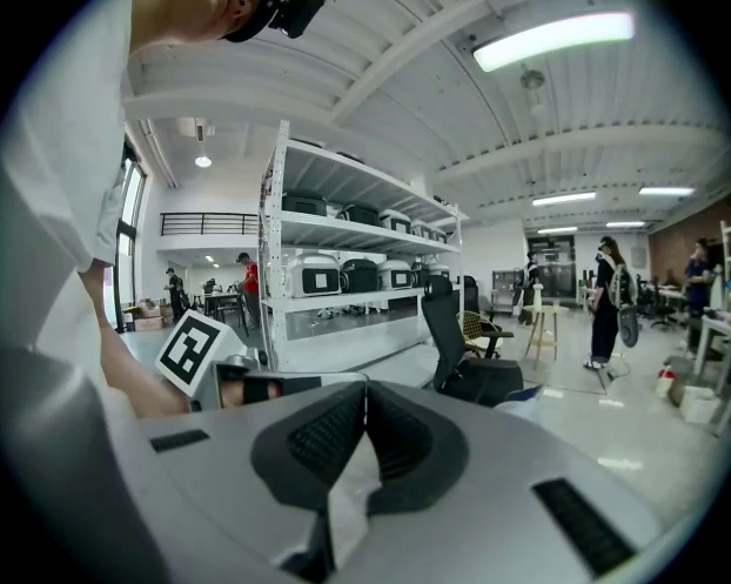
Tell me the distance between the camera and the surface at (323, 328). I need it in m.
3.39 m

Of the two, the surface at (487, 368) and the surface at (441, 329), which is closest to the camera?
the surface at (487, 368)

Quick sanity check: the surface at (229, 217) more than 3.5 m out from the camera? Reply YES or NO.
YES

Check which of the surface at (322, 340) and the surface at (449, 159) is farther from the camera.
the surface at (449, 159)

The surface at (323, 328) to the surface at (449, 159), how far in m?
3.64 m

Not the pixel distance, the real one: how far is the surface at (322, 340) from the surface at (229, 217) in m?
6.46 m

What's the as-the-crow-flies distance from the surface at (509, 306) to the surface at (441, 329) in m?
4.61 m

